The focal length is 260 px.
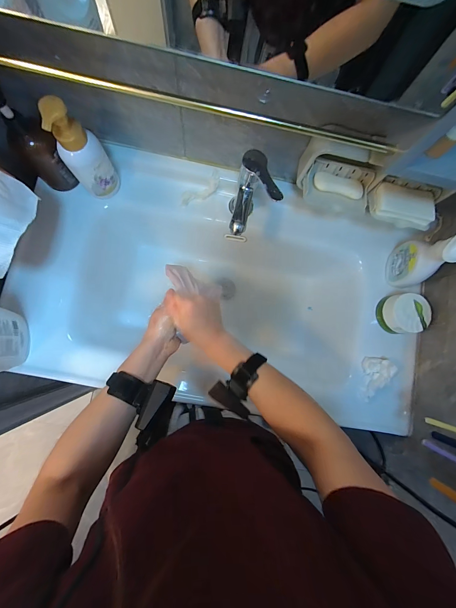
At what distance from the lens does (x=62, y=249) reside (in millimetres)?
565

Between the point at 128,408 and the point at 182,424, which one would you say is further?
the point at 182,424

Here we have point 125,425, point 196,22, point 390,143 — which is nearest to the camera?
point 390,143

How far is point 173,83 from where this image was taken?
1.293ft

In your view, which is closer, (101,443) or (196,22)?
(101,443)

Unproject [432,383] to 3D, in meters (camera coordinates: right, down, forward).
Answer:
(0.422, 0.163, 0.548)

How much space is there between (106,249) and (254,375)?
462 millimetres

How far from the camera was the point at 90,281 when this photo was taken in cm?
60.0

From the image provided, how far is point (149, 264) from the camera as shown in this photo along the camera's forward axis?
2.250ft

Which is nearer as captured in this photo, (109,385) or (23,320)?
(109,385)

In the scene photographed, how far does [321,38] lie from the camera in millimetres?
474

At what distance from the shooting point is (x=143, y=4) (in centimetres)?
52.8

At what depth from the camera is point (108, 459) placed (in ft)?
1.211

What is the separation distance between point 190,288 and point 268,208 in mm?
270

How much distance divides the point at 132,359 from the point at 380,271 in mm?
576

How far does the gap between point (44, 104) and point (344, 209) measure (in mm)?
502

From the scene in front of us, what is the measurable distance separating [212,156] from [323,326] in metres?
0.484

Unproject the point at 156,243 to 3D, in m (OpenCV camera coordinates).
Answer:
(-0.187, -0.157, 0.682)

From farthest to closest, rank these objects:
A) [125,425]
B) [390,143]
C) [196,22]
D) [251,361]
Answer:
1. [196,22]
2. [251,361]
3. [125,425]
4. [390,143]

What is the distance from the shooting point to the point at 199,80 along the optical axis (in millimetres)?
385

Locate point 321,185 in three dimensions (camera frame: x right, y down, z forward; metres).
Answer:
(0.170, -0.217, 0.479)

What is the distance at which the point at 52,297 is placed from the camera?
0.557 m

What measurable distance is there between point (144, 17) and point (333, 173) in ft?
1.698
